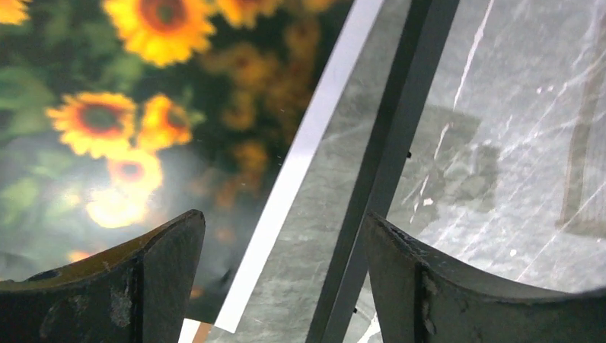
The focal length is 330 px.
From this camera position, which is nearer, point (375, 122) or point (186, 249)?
point (186, 249)

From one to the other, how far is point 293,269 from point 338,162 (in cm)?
9.2

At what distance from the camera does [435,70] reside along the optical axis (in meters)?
0.235

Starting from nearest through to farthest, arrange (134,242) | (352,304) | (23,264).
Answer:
(134,242)
(23,264)
(352,304)

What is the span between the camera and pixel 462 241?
28.7 cm

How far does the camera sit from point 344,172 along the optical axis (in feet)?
0.797

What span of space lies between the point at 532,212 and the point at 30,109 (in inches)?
15.22

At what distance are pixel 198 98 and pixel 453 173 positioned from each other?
20.1 cm

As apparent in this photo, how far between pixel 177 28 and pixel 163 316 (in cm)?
15.9

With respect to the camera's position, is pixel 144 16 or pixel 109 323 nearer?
pixel 109 323

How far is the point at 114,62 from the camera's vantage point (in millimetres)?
188

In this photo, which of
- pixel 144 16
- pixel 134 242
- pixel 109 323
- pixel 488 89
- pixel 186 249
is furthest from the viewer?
pixel 488 89

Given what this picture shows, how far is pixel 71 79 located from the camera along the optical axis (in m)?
0.185

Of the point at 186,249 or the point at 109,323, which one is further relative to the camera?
the point at 186,249

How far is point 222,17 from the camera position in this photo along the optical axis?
0.194 metres

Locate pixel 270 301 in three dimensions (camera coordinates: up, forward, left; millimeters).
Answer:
(-105, 261, 26)

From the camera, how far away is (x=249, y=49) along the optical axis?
0.664ft

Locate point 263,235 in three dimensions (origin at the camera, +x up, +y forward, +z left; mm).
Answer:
(-47, 240, 29)

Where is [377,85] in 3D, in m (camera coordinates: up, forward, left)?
(0.059, 0.230, -0.052)

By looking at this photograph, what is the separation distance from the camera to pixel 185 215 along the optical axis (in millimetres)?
131

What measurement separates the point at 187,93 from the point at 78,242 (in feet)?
0.408

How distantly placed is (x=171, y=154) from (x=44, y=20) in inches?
3.81

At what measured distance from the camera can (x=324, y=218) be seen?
25.0cm
